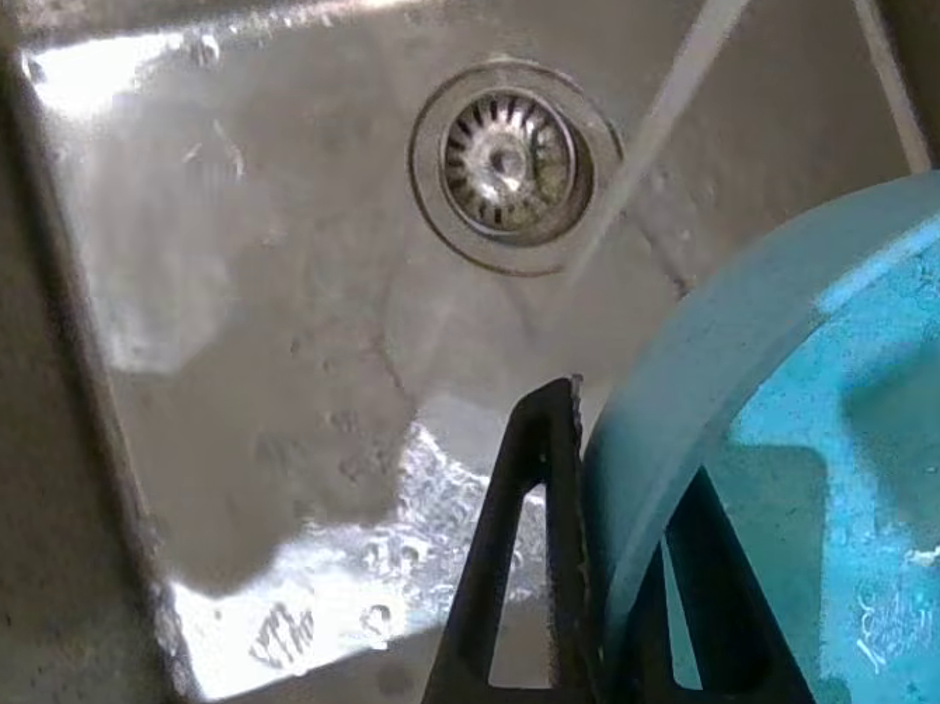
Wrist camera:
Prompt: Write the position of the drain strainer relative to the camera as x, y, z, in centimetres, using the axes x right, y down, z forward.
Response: (0.6, -16.1, 48.2)

